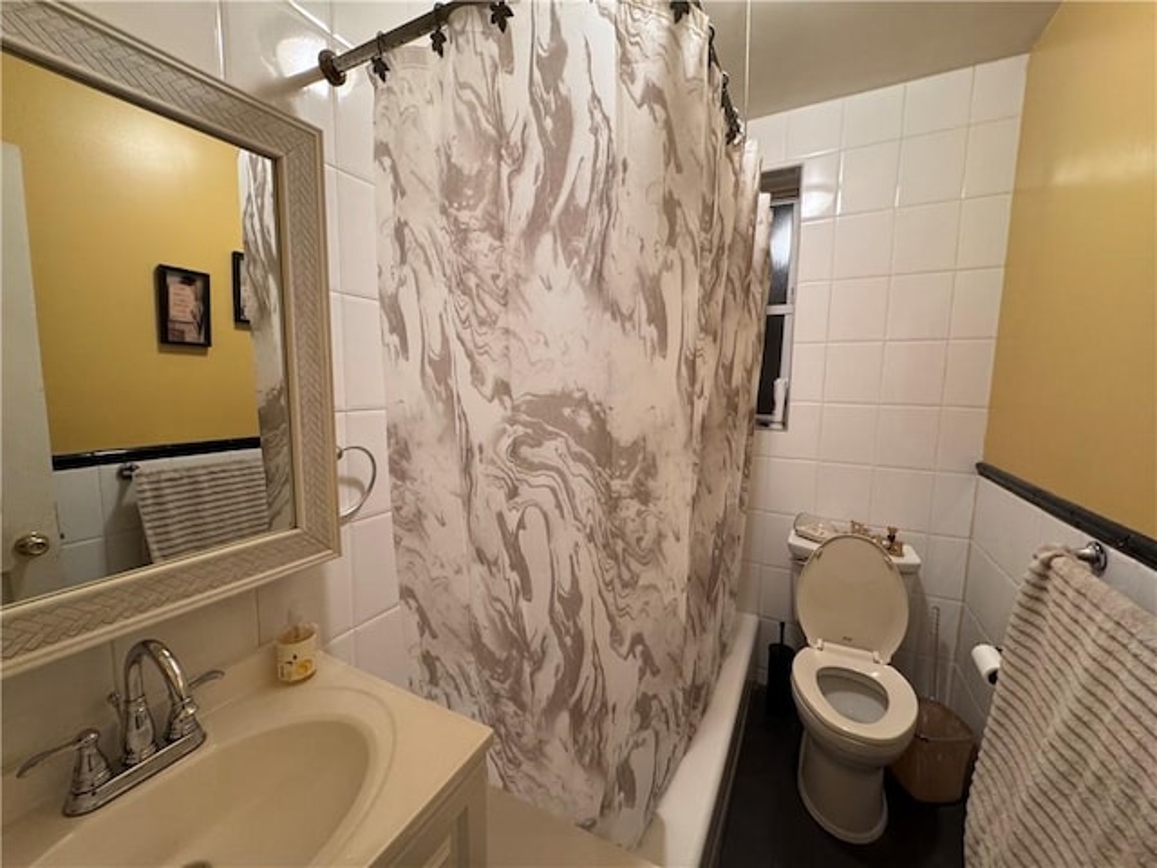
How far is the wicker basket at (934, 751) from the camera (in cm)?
149.3
